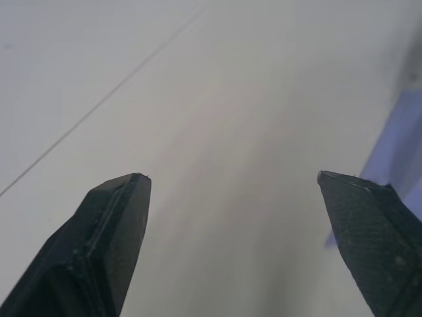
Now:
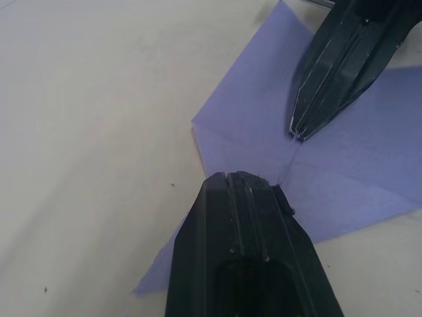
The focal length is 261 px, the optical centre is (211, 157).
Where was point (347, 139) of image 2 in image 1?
out of view
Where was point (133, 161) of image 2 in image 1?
[286, 150]
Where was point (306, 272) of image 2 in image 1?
on the gripper
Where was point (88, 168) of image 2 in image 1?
[256, 153]
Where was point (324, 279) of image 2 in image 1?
on the gripper
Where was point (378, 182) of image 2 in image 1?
out of view
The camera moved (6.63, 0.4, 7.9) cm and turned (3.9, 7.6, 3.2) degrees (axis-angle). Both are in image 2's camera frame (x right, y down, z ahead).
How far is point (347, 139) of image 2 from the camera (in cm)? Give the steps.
In image 1: out of view, so can't triangulate
Estimated depth ≈ 10.4 cm
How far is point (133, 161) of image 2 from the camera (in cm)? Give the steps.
In image 1: (286, 150)
Lens distortion: small
Corrected for the turn = (286, 150) rotated by (-3.9, -7.6, -3.2) degrees = (250, 165)
Parallax in x = 250 − 133 = 117 px
Pixels from centre = 250 − 211 = 39 px
Depth = (focal length × move right − pixels from centre × move ahead) ÷ parallax = (261 × 6.63 − 39 × 7.9) ÷ 117 = (1730.43 − 308.1) ÷ 117 = 1422.33 ÷ 117 = 12.2 cm
